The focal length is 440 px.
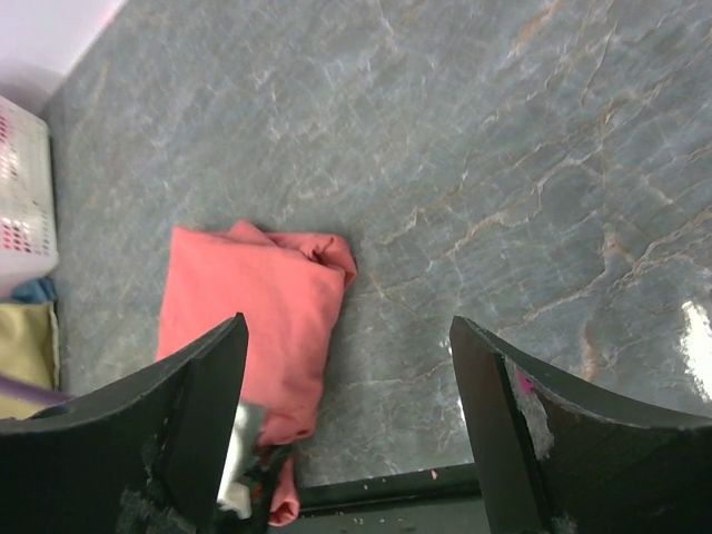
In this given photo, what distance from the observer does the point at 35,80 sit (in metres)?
0.75

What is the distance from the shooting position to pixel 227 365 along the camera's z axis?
0.13 metres

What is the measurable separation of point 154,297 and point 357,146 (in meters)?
0.33

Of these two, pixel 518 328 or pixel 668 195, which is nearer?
pixel 668 195

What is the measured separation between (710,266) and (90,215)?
72.7cm

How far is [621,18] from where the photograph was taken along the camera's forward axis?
0.27m

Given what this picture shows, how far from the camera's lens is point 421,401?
0.33m

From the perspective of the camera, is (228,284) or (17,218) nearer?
(228,284)

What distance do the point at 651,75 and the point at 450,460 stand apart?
28.3cm

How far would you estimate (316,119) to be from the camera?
1.348 ft

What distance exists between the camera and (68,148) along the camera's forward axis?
2.339ft

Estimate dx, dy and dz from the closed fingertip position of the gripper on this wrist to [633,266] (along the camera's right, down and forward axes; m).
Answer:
(0.170, -0.022, 0.109)

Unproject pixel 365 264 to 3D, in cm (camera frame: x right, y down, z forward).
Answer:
(0.9, -0.3, 36.6)

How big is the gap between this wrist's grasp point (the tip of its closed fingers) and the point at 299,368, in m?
0.21

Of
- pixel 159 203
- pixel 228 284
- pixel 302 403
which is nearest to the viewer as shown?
pixel 302 403

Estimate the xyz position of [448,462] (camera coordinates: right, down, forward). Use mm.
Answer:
(68, 140, 311)

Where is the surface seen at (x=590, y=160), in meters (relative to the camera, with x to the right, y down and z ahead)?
(0.151, -0.069, 0.276)

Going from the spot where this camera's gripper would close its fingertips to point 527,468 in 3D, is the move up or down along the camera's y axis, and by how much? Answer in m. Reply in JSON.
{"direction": "down", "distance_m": 0.020}

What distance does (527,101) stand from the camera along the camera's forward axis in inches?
11.88

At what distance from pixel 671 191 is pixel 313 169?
27.7 centimetres

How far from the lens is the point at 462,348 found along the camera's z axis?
138 mm

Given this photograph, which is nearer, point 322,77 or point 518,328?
point 518,328

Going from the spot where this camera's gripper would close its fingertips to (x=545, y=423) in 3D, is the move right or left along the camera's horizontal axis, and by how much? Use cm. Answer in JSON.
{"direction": "right", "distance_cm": 3.7}

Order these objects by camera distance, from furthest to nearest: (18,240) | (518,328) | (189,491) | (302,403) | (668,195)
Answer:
1. (18,240)
2. (302,403)
3. (518,328)
4. (668,195)
5. (189,491)

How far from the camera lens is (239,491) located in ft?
0.80

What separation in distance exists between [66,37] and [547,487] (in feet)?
2.92

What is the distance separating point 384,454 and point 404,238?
0.17m
